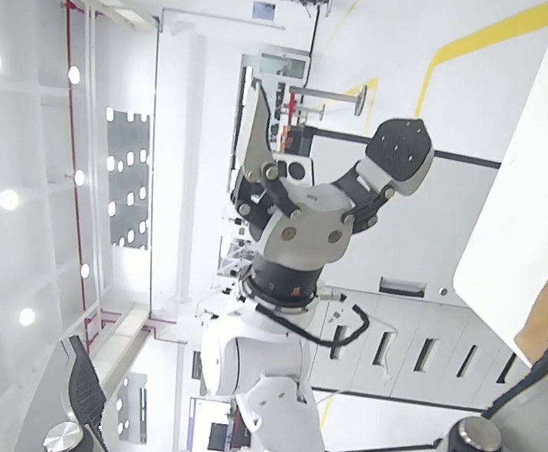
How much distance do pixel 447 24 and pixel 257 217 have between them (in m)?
2.631

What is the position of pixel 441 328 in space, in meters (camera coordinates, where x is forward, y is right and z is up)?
(0.916, 0.423, -0.261)

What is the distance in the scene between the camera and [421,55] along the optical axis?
2682 millimetres

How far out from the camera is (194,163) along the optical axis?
587.7 cm

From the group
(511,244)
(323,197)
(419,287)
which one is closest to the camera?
(323,197)

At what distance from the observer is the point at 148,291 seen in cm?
633.5

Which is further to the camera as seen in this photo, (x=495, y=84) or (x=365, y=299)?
(x=495, y=84)

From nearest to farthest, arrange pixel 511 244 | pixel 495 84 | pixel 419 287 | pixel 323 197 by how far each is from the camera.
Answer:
pixel 323 197, pixel 511 244, pixel 419 287, pixel 495 84

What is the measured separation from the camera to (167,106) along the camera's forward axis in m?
5.795

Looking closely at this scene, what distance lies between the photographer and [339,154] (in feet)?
2.852

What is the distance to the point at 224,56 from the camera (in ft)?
18.263

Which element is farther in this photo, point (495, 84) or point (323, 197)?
point (495, 84)

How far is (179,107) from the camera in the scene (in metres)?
5.778

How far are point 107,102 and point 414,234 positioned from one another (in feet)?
19.731

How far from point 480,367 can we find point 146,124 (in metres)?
5.799

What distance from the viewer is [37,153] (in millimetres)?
5009

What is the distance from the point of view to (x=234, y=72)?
5584 mm

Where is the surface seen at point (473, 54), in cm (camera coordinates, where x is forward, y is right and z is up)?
(206.3, 102.5, 86.0)

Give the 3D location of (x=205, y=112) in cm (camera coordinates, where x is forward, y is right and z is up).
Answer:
(573.3, -95.8, 157.5)

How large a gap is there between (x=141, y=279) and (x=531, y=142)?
6421mm

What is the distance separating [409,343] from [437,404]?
203 mm

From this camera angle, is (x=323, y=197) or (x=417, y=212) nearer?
(x=323, y=197)

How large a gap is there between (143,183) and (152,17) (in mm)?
2284
